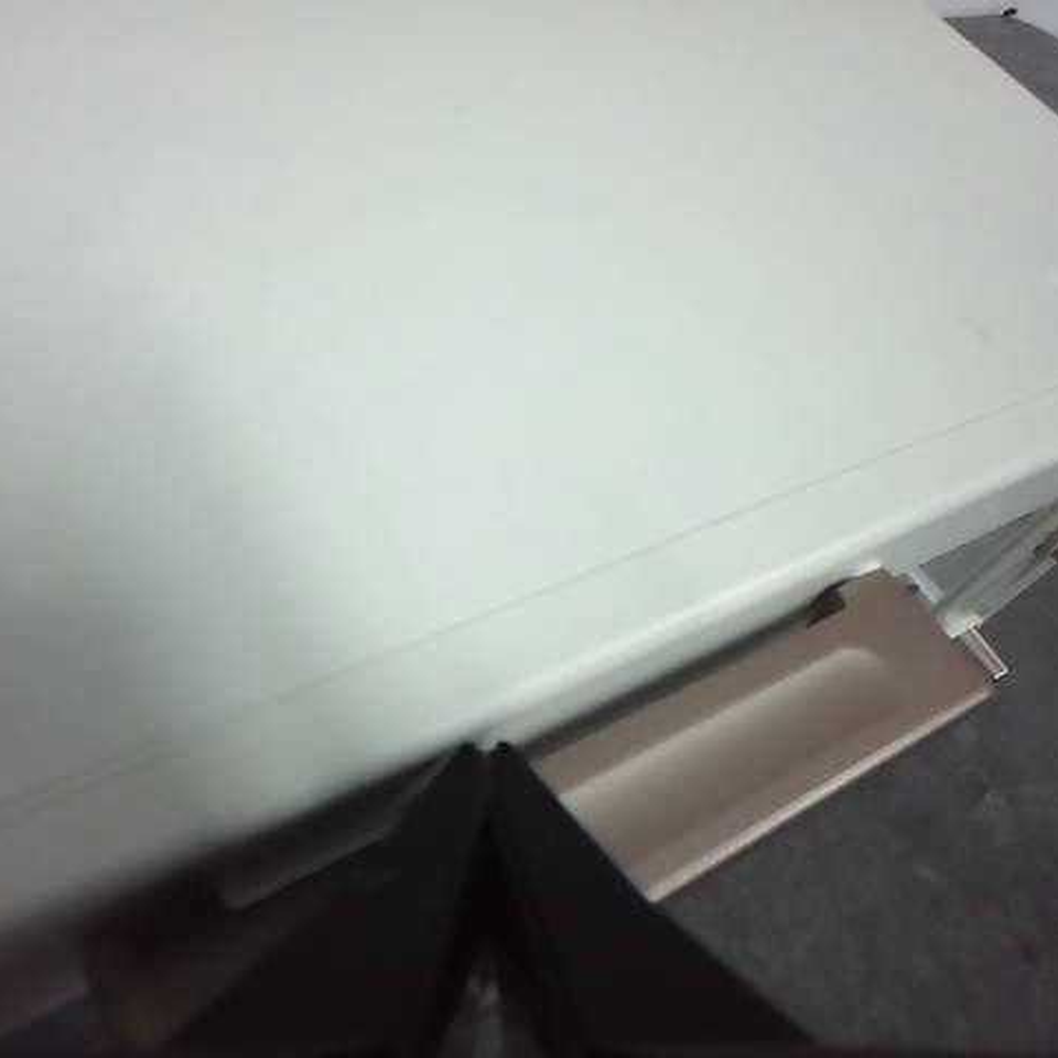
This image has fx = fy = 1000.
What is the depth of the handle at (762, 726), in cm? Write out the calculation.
Real span ≈ 2.2 cm
Endpoints: (725, 666), (810, 803)
Span in the image = √((810 − 725)² + (803 − 666)²) = 161 px
Depth = focal length × real span / span in the image = 1000 × 2.2 / 161 = 13.7 cm
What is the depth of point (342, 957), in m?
0.077
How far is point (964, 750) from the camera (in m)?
0.391
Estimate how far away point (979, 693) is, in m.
0.156
